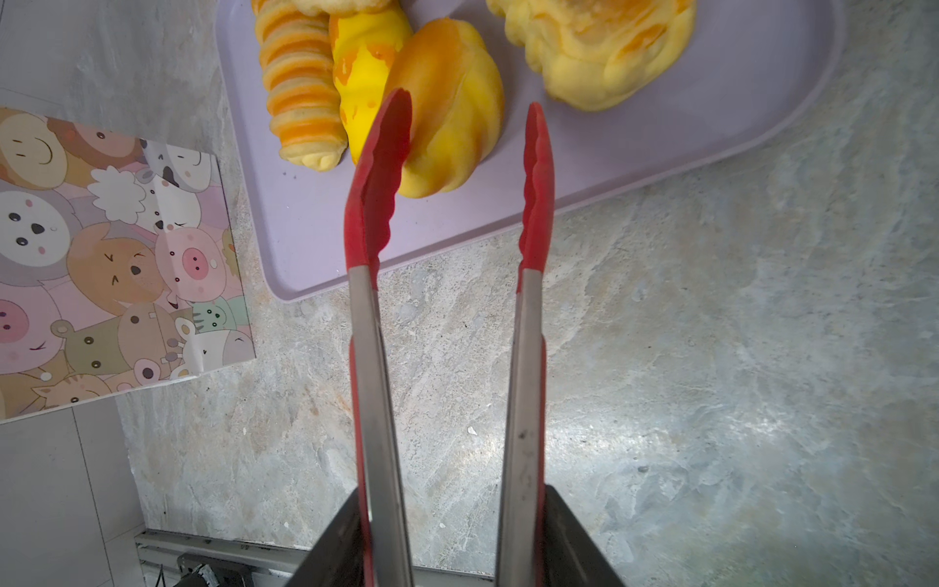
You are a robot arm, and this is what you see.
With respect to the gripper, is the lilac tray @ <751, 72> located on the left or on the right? right
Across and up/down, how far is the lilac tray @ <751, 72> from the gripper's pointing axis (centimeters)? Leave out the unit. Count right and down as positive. (13.0, -11.2)
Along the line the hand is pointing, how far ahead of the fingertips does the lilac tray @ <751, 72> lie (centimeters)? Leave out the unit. 10.7
